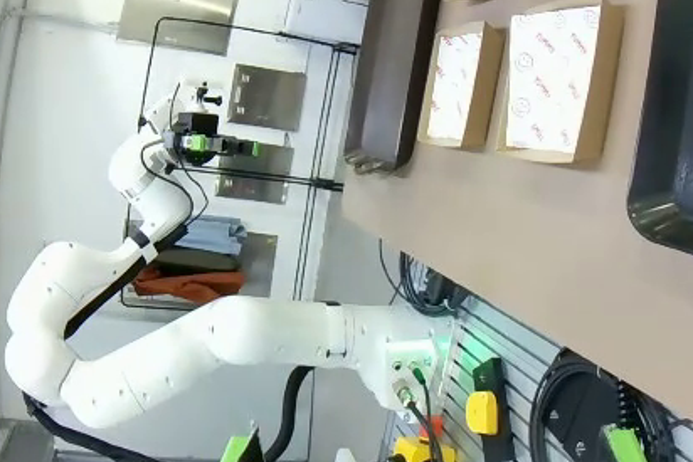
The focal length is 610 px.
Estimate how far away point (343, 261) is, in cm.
390.8
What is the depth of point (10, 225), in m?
3.508
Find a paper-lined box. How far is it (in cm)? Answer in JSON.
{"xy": [466, 61], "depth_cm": 67.5}
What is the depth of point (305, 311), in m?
0.977
